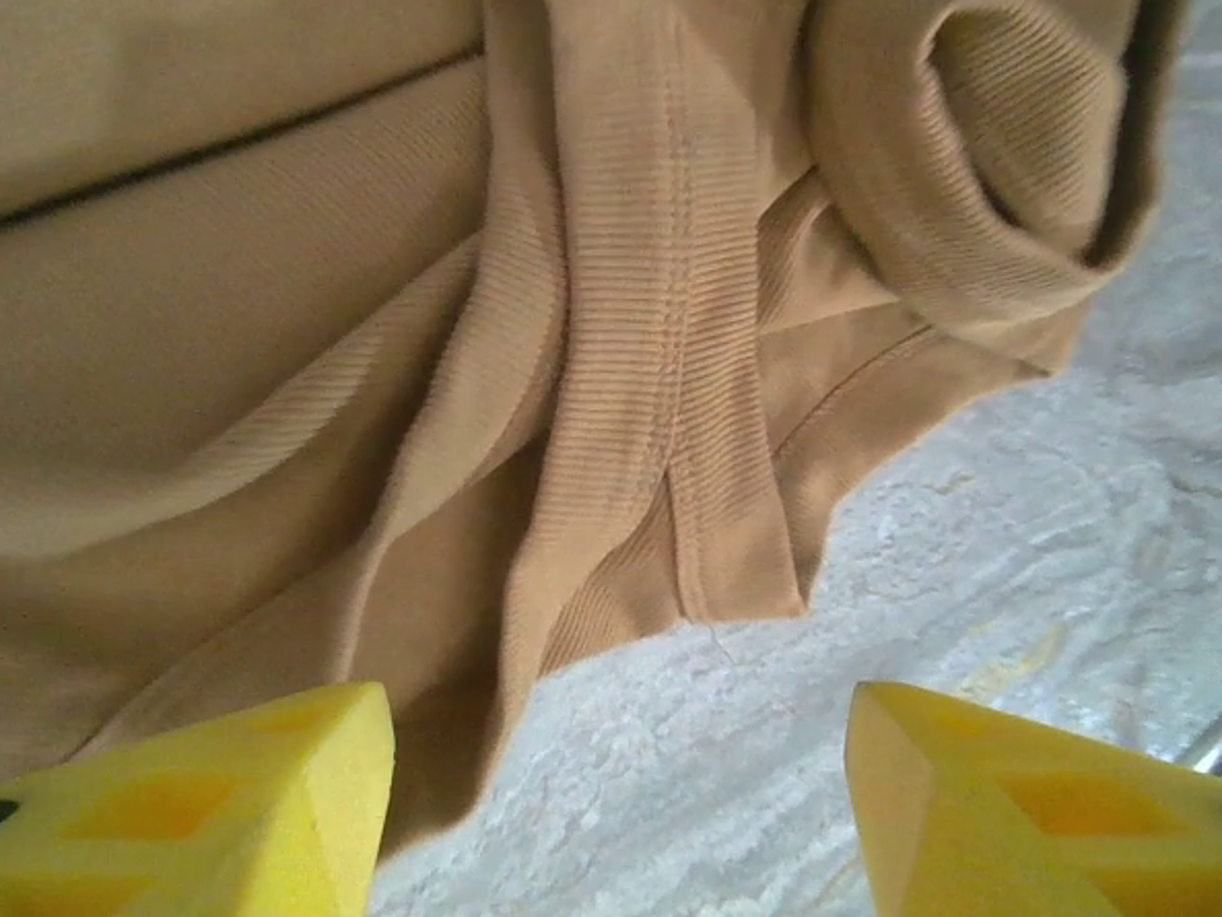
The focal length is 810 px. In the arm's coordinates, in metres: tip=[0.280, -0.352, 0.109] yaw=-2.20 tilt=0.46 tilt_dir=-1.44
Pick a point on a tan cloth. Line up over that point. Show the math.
Tan cloth: pixel (444, 308)
Going straight down, the gripper lands at: (513, 577)
Error right in the picture ≈ -0.011 m
Error up in the picture ≈ 0.048 m
Picture right, in the arm's axes = (cos(yaw), sin(yaw)) = (cos(-2.20), sin(-2.20)) = (-0.589, -0.808)
Picture up, in the arm's axes = (-sin(yaw), cos(yaw)) = (0.808, -0.589)
Move = error right · picture right + error up · picture up = -0.011 · (-0.589, -0.808) + 0.048 · (0.808, -0.589) = (0.045, -0.019) m
Goal = tip + move = (0.280, -0.352) + (0.045, -0.019) = (0.325, -0.371) m
Length of the move = √(0.045² + (-0.019)²) = 0.049 m
Lined up before the move (within 0.02 m)? 0.049 ≥ 0.02, so no
